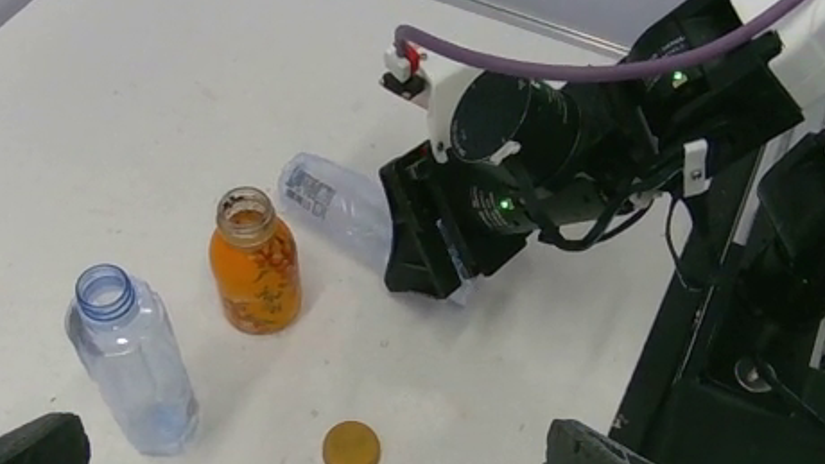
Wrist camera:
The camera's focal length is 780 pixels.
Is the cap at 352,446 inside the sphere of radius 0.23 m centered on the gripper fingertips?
Nope
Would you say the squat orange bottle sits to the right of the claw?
Nope
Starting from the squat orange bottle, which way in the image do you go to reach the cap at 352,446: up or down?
Down
